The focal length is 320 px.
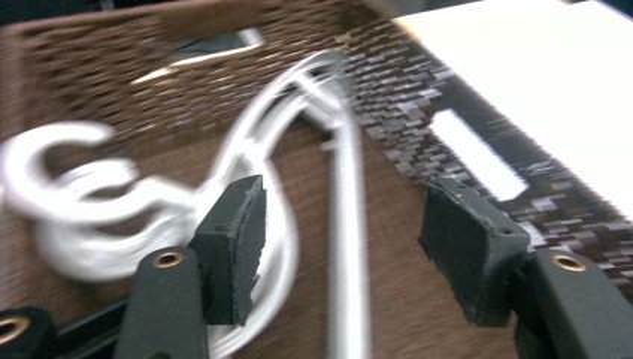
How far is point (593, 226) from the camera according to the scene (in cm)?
17.2

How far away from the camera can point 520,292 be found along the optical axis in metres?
0.069

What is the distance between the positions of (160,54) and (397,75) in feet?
0.629

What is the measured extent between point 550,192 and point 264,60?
0.251 meters

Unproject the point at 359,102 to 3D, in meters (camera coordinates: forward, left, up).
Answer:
(0.331, -0.045, 0.078)

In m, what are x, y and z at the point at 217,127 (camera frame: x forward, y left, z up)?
(0.318, 0.096, 0.050)

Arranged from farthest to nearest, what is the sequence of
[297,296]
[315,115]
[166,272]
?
[315,115], [297,296], [166,272]

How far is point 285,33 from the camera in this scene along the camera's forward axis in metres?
0.297

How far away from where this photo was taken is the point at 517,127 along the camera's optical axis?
0.193 metres

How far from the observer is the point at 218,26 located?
0.854ft

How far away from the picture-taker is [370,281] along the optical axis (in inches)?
9.64

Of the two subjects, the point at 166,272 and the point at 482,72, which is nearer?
the point at 166,272

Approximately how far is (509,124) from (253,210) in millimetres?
180

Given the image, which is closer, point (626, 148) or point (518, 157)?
point (518, 157)

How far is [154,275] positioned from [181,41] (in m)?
0.242

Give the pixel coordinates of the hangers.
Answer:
(224,180)

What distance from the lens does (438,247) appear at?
9.4 centimetres

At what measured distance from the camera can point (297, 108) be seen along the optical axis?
0.302m
